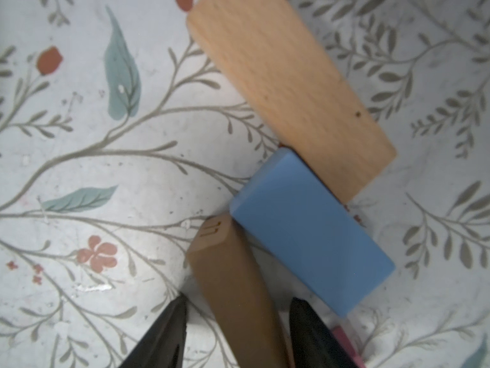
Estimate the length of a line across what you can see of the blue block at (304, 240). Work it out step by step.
Actual size ≈ 2.9 cm
Opposite edges: (282, 263), (341, 204)
Apparent size = √((341 - 282)² + (263 - 204)²) = 83 px
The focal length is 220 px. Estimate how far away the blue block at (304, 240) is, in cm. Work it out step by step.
Depth = focal length · actual size / apparent size = 220 · 2.9 / 83 = 7.7 cm
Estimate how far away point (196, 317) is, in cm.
9.9
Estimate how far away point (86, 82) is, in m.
0.076
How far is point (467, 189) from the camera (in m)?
0.093
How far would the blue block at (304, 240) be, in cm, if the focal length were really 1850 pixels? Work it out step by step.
Depth = focal length · actual size / apparent size = 1850 · 2.9 / 83 = 64.6 cm
